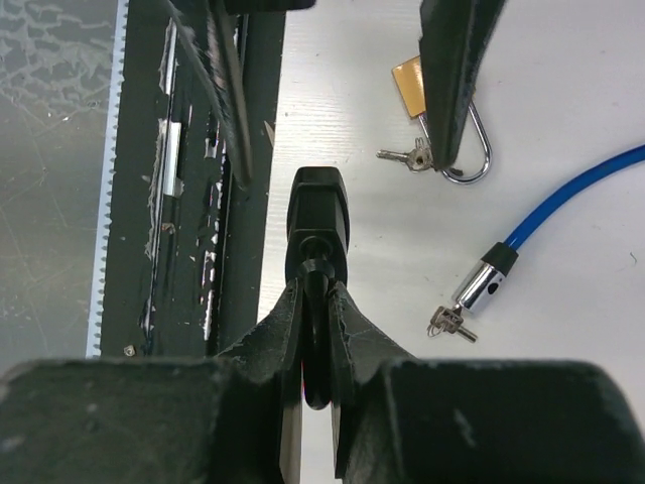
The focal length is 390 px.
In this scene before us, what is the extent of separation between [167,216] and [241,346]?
32.2 cm

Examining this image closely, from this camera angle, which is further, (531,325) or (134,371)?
(531,325)

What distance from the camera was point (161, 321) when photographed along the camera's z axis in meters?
0.377

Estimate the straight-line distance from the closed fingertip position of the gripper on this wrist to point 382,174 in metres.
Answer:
0.216

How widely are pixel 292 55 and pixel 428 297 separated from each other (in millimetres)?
249

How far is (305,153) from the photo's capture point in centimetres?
35.6

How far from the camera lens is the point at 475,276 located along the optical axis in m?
0.314

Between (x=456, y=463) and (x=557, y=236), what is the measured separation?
0.344 meters

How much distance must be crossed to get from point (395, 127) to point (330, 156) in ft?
0.204

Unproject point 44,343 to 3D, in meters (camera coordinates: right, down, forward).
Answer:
(-0.283, 0.102, 0.397)

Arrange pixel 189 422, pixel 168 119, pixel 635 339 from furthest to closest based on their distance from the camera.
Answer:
pixel 168 119, pixel 635 339, pixel 189 422

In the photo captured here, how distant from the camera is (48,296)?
15.58 inches

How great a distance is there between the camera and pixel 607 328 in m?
0.314

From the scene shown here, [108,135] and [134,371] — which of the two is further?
[108,135]

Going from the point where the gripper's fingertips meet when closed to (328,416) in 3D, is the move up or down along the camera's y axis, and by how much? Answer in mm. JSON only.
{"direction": "down", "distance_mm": 139}

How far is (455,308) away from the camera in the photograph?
1.053 ft

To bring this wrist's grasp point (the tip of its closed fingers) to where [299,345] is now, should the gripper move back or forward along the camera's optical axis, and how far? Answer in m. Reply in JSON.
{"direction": "back", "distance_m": 0.043}

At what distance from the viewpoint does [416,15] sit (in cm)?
33.9

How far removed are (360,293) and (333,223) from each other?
20.7 cm

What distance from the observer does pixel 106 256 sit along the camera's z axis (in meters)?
0.385

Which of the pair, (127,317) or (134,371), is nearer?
(134,371)

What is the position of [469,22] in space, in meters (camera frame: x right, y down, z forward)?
(0.049, -0.073, 0.129)

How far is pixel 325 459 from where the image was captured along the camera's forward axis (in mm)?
353

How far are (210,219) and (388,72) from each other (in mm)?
209

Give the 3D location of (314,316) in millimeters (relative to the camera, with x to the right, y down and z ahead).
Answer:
(-2, 23, 122)

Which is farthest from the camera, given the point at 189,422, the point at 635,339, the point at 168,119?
the point at 168,119

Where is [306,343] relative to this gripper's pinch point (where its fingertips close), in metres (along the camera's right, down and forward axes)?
(-0.003, 0.012, -0.034)
